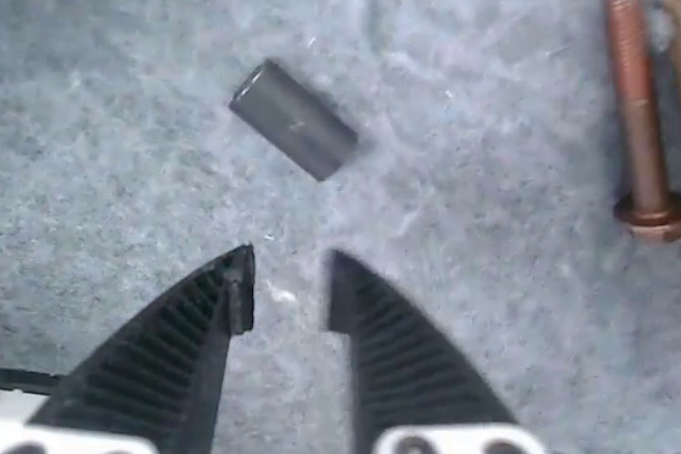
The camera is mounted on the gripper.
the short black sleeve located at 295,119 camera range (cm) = 17
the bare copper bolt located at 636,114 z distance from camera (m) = 0.16
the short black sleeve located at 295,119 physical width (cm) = 2
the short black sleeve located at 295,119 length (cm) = 4
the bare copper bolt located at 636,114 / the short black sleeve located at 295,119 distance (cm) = 10
